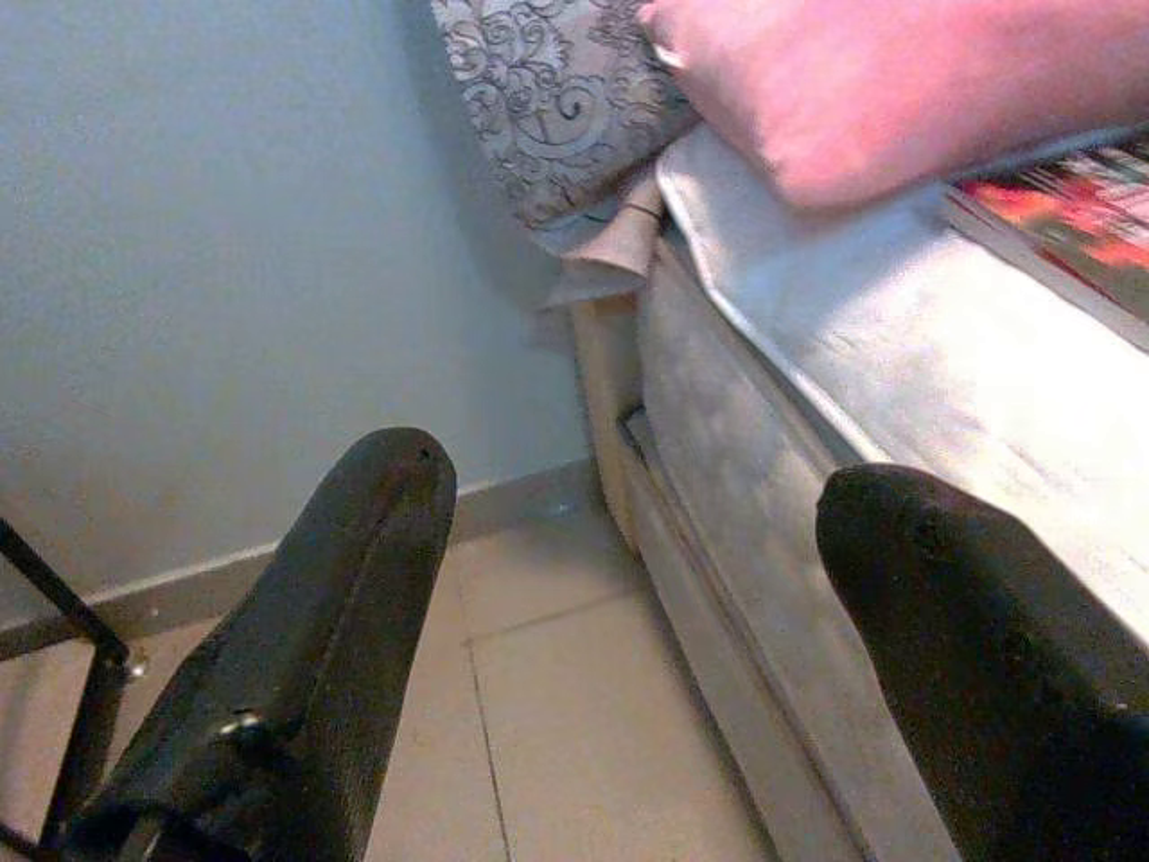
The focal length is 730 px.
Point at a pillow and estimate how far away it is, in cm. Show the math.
Position in the image: (571, 99)
Opposite edges: (472, 121), (644, 41)
Apparent size = √((644 − 472)² + (121 − 41)²) = 190 px
Physical size ≈ 14.1 cm
Distance from the camera = focal length × physical size ÷ apparent size = 730 × 14.1 ÷ 190 = 54.2 cm
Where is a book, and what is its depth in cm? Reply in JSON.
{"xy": [1063, 216], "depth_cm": 33.9}
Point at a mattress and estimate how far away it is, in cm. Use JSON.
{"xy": [812, 345], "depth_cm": 39.4}
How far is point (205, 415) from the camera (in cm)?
86.4
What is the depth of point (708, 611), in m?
0.646
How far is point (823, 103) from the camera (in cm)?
33.8
